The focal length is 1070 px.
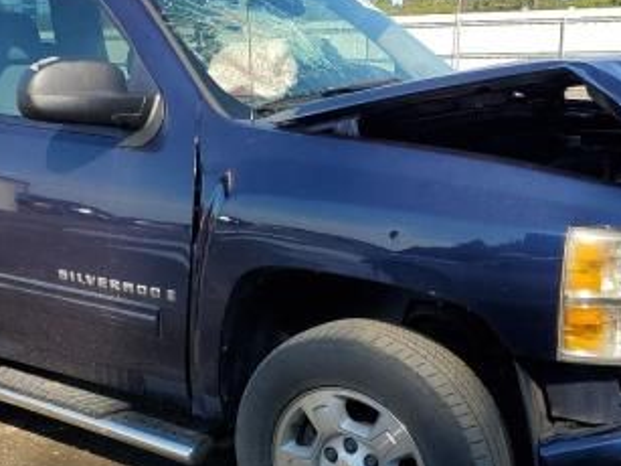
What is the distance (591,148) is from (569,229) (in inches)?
38.7

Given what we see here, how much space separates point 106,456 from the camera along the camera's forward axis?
4138 millimetres

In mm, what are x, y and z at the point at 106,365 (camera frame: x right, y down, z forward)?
(-690, 447, 3549)

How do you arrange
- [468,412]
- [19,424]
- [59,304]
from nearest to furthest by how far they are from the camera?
[468,412] < [59,304] < [19,424]

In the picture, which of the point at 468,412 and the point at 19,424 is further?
the point at 19,424

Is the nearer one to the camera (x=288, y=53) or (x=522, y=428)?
(x=522, y=428)

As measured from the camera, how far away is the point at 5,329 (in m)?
3.76

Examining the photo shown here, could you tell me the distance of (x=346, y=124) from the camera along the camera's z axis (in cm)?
302

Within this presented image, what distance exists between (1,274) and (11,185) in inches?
12.9

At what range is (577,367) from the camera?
2.82 metres

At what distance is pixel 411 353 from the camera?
2.88 meters

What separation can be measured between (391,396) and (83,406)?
3.98ft

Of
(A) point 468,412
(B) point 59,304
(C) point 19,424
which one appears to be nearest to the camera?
(A) point 468,412

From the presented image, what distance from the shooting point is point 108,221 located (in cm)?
335

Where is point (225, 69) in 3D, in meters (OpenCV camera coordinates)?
(-0.28, -0.52, 3.47)

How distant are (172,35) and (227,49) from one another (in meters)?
0.20

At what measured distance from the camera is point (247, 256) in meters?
3.08

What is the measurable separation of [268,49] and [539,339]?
59.1 inches

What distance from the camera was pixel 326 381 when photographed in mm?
2989

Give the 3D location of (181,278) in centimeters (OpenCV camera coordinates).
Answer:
(-40, 14, 325)

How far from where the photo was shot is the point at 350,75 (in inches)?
153

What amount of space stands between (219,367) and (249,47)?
1.09m
